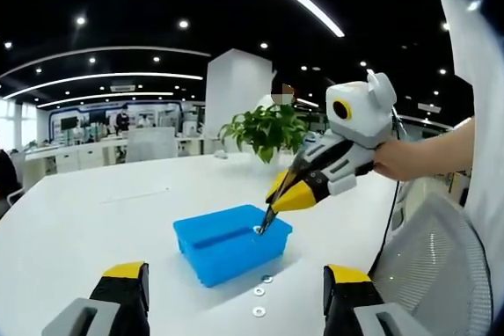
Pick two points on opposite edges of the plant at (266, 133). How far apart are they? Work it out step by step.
Physical span ≈ 32.2 cm
Endpoints: (236, 144), (302, 121)
Apparent span = √((302 - 236)² + (144 - 121)²) = 70 px
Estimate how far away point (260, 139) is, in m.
0.768
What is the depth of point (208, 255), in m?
0.288
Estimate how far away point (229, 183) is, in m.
0.685
